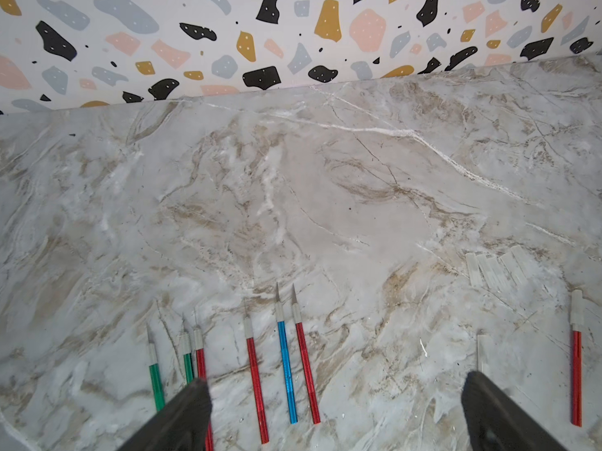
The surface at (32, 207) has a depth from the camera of three hundred eighty-eight millimetres.
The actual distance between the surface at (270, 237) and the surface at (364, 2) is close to three hundred twenty-nine millimetres.
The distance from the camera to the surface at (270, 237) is three hundred fifty-six millimetres.
